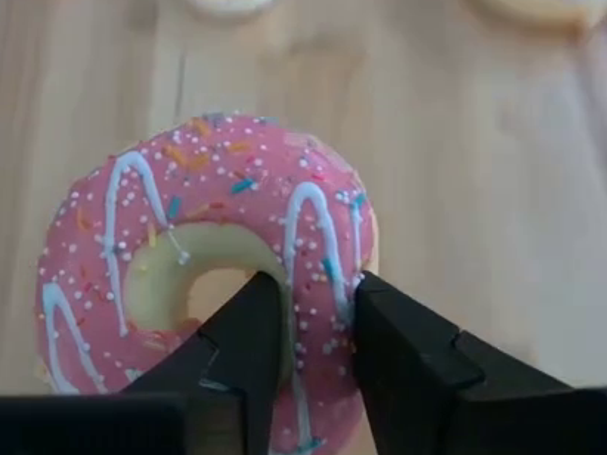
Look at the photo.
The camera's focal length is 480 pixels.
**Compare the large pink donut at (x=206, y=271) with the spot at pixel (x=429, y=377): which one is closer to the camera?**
The spot at pixel (x=429, y=377)

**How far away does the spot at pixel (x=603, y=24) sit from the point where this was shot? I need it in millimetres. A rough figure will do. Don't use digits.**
Two hundred seventeen millimetres

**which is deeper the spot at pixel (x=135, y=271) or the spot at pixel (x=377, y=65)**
The spot at pixel (x=377, y=65)

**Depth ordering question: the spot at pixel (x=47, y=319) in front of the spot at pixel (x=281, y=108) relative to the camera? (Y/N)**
Y

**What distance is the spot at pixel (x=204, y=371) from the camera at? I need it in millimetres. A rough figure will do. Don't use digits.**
Sixty-three millimetres

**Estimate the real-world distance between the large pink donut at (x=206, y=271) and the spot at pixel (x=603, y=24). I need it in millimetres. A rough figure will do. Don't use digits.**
Two hundred fourteen millimetres

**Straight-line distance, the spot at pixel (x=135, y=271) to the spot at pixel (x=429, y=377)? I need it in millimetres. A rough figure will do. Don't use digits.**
Sixty-four millimetres

